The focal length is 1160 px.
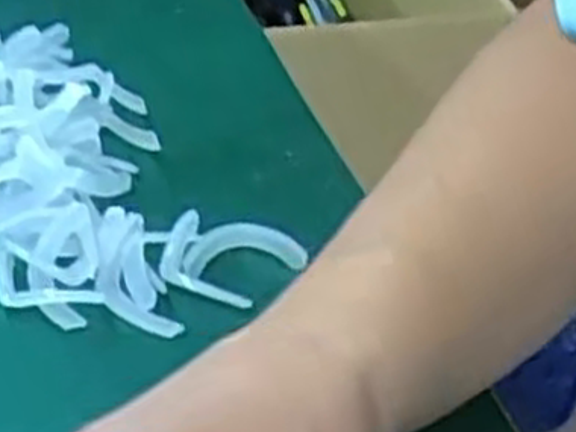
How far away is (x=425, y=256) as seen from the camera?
0.328m

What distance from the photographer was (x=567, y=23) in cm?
38.1

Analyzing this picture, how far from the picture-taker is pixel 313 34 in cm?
73.5

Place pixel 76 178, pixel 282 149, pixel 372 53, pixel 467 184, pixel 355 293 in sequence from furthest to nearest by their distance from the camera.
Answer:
1. pixel 372 53
2. pixel 282 149
3. pixel 76 178
4. pixel 467 184
5. pixel 355 293

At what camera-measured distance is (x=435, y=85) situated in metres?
0.834

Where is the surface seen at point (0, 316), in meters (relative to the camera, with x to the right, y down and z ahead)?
(-0.098, 0.034, 0.390)

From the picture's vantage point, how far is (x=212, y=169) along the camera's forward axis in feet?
1.559

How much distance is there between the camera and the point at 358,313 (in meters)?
0.306

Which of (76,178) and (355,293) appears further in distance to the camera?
(76,178)

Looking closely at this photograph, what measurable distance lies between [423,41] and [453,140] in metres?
0.432

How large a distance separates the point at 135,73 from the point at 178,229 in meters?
0.113

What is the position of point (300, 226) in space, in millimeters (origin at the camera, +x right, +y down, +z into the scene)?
(5, 4, 440)

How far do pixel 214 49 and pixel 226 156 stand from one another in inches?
3.59

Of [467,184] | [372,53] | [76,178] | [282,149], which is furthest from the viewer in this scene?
[372,53]

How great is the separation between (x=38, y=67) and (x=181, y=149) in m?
0.076

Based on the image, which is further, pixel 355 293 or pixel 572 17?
pixel 572 17

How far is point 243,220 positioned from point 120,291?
6.1 cm

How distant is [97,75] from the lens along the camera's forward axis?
0.503 m

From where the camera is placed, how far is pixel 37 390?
0.371m

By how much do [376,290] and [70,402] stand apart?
11.7cm

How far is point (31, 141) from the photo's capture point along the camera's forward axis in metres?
0.448

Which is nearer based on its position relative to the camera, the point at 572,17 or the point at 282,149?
the point at 572,17

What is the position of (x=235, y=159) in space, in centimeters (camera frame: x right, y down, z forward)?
(-2.2, -2.3, 48.0)
